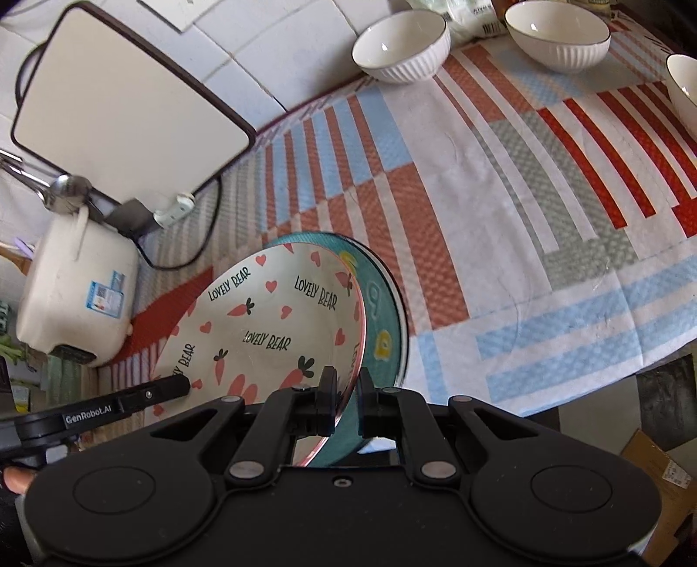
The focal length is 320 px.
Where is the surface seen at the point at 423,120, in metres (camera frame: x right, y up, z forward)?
(0.086, 0.192, 0.293)

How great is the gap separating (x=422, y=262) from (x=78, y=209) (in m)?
0.553

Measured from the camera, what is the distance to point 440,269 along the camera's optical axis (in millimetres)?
248

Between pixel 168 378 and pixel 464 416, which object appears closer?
pixel 464 416

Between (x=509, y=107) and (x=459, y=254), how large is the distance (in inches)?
6.77

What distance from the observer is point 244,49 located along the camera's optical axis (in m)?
0.311

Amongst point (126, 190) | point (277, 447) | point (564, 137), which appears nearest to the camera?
point (277, 447)

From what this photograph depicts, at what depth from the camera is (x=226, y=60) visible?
12.64 inches

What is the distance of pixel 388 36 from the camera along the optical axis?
0.974ft

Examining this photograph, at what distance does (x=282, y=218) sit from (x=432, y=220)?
173mm

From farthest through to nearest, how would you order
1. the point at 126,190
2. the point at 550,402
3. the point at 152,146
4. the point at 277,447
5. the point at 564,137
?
the point at 126,190, the point at 152,146, the point at 564,137, the point at 550,402, the point at 277,447

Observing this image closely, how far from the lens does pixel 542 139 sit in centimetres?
22.4

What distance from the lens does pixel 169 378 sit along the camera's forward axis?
0.699ft

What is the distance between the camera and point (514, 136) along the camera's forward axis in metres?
0.238

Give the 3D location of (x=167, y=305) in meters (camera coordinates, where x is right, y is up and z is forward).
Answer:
(-0.262, 0.000, 0.442)

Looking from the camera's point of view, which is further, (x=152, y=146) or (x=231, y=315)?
(x=152, y=146)

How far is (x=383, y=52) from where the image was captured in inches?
12.04

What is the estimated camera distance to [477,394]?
211 millimetres

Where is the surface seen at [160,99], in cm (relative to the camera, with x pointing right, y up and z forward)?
(-23.7, 27.0, 31.5)

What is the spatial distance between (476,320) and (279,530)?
213 millimetres

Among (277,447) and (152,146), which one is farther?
(152,146)

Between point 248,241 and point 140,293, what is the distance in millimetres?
286

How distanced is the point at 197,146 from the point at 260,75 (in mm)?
136
